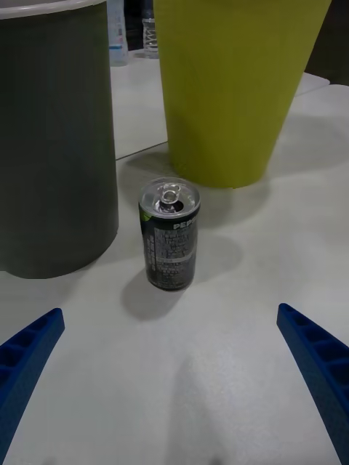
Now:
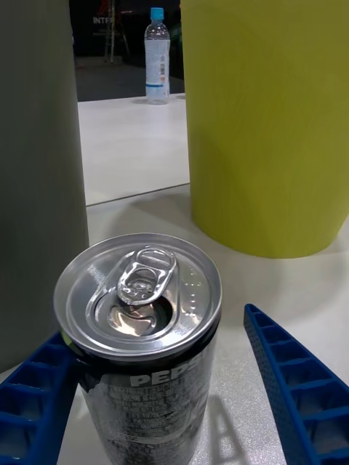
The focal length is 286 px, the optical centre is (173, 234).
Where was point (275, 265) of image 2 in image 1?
[228, 193]
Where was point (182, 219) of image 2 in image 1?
[164, 169]
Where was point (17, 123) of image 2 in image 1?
[99, 131]
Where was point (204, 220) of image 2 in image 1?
[180, 169]
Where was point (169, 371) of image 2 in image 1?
[185, 222]
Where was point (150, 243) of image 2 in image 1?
[167, 181]
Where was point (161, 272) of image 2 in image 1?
[176, 192]
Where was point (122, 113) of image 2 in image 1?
hidden
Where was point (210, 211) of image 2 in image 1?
[184, 162]
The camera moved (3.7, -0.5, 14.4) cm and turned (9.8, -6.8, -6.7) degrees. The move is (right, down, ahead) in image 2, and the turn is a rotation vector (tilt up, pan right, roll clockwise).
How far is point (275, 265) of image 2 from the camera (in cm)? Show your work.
In image 1: (228, 193)
Lens distortion: small
Corrected for the turn = (228, 193) rotated by (-9.8, 6.8, 6.7) degrees = (265, 250)
Parallax in y = 250 - 265 = -15 px
Pixels from centre = 250 - 234 = 16 px
Depth = (focal length * move down - pixels from centre * move ahead) / parallax = (286 * (-0.5) - 16 * 14.4) / (-15) = (-143 - 230.4) / (-15) = -373.4 / (-15) = 24.9 cm
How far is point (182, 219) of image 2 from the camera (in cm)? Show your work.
In image 1: (164, 169)
Lens distortion: small
Corrected for the turn = (164, 169) rotated by (-9.8, 6.8, 6.7) degrees = (203, 220)
Parallax in x = 203 - 182 = 21 px
Pixels from centre = 203 - 173 = 30 px
Depth = (focal length * move right - pixels from centre * move ahead) / parallax = (286 * 3.7 - 30 * 14.4) / 21 = (1058.2 - 432) / 21 = 626.2 / 21 = 29.8 cm
